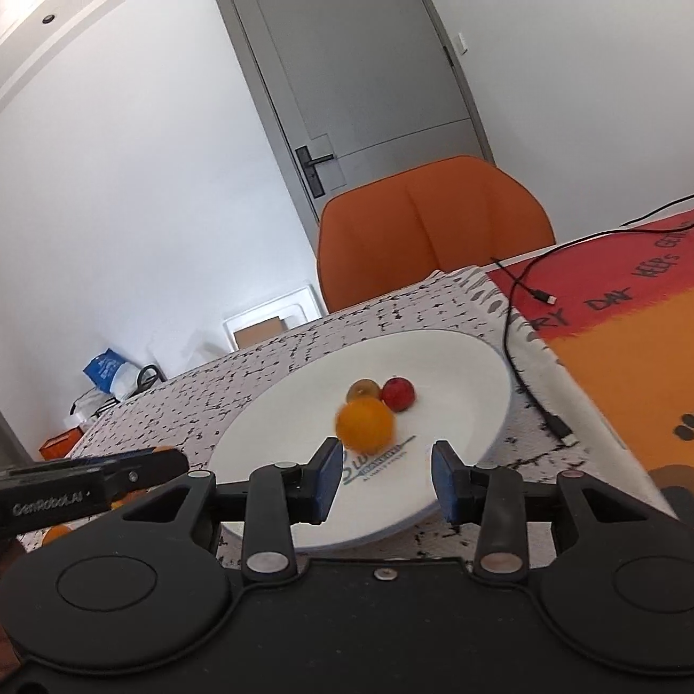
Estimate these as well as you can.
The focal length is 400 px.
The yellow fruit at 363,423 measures 37mm across.
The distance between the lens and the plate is 267mm.
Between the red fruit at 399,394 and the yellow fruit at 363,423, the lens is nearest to the yellow fruit.
